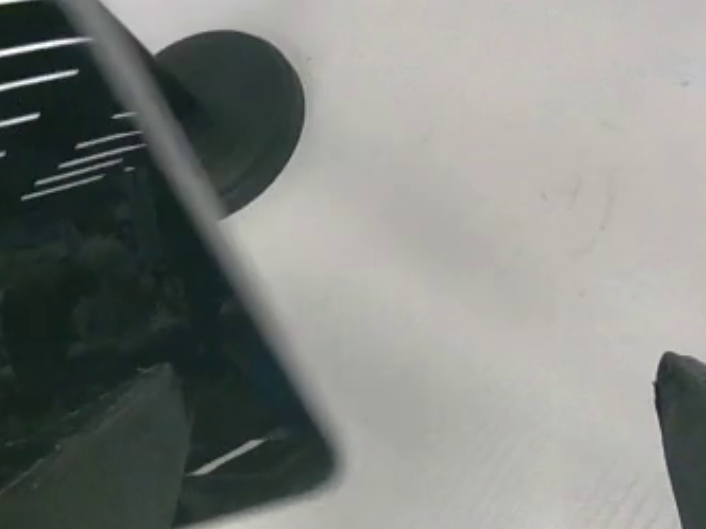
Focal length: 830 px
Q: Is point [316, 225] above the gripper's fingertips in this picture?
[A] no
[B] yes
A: [B] yes
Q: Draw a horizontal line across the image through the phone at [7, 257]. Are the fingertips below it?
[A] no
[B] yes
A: [B] yes
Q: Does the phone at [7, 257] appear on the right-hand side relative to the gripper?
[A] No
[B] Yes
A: [A] No
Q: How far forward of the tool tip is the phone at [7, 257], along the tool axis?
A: 14 millimeters
